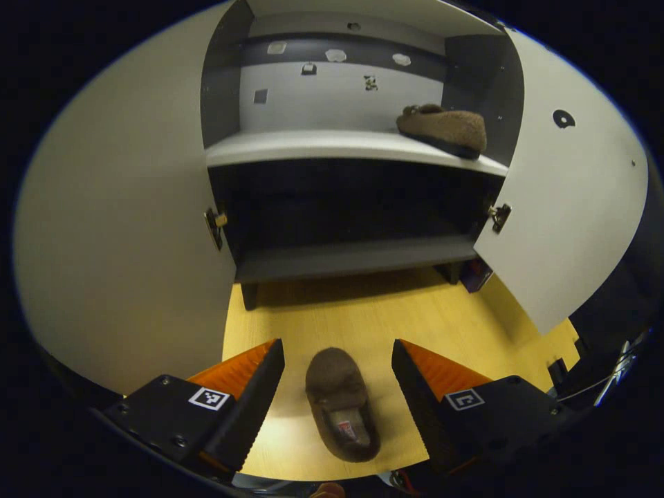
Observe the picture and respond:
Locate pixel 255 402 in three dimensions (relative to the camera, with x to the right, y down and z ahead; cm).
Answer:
(-3.8, 8.5, 7.9)

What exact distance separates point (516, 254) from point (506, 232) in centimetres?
4.8

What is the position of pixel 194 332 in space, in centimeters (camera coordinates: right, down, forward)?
(-13.3, 9.0, 16.9)

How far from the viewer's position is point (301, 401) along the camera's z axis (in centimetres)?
26.1

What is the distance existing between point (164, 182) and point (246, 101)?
14.69 inches

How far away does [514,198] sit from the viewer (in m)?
0.270

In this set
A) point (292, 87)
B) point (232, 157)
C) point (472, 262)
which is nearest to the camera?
point (232, 157)

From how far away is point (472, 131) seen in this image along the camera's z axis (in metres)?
0.223

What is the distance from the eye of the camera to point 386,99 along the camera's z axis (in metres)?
0.381

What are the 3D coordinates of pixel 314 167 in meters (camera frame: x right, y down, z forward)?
(-0.044, -0.227, 0.509)

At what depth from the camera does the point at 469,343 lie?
33.6 centimetres

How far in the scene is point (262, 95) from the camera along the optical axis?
34.8 centimetres

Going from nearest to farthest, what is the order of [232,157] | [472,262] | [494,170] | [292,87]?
1. [232,157]
2. [494,170]
3. [292,87]
4. [472,262]

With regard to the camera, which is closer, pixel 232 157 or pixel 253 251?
pixel 232 157

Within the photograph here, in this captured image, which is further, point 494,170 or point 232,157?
point 494,170

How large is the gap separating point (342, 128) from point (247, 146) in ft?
0.948

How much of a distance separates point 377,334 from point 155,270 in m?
0.362

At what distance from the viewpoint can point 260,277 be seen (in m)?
0.331

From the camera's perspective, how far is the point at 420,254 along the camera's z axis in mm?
384

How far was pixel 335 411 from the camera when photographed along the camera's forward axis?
230 millimetres

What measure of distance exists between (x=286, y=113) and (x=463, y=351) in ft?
2.170

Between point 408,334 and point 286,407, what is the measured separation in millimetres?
260

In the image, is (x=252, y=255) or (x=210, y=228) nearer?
(x=210, y=228)
